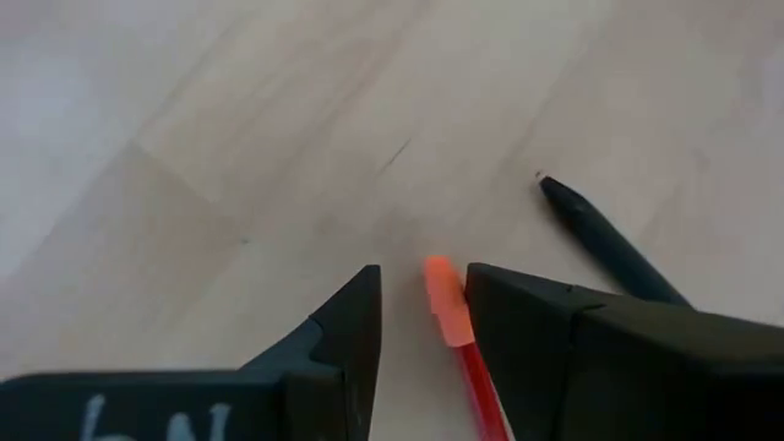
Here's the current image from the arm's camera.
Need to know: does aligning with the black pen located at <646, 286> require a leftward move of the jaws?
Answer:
no
